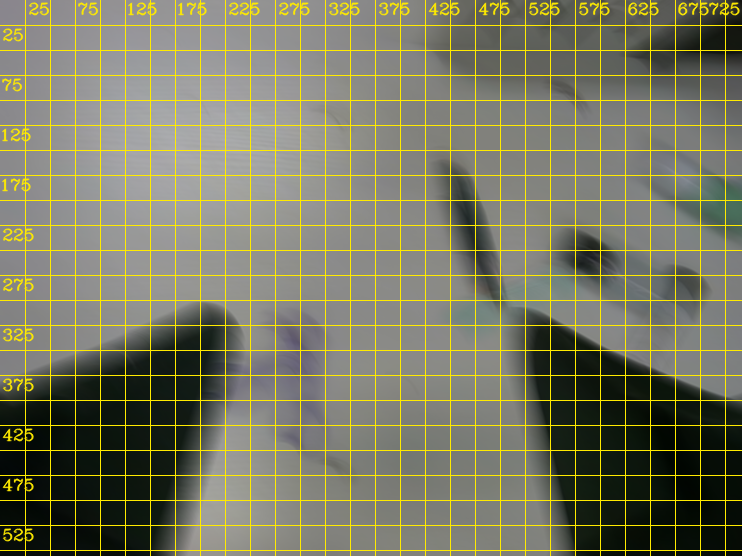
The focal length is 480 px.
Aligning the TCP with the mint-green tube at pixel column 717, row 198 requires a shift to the right.
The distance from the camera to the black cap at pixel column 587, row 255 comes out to 373 mm.
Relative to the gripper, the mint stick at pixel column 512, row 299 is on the right.
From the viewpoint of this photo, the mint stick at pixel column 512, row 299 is 392 mm away.
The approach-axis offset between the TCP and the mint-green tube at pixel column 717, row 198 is 213 mm.
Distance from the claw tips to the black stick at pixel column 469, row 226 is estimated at 242 mm.
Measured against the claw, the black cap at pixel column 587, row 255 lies right.
